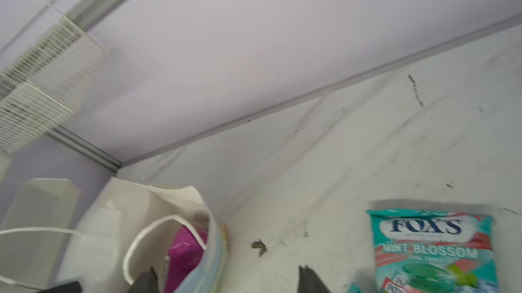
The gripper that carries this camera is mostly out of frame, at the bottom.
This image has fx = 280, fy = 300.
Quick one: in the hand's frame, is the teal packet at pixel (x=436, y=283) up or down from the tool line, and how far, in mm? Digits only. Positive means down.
206
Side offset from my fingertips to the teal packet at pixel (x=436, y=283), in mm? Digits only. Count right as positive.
245
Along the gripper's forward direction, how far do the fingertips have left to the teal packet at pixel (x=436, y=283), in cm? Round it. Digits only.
15
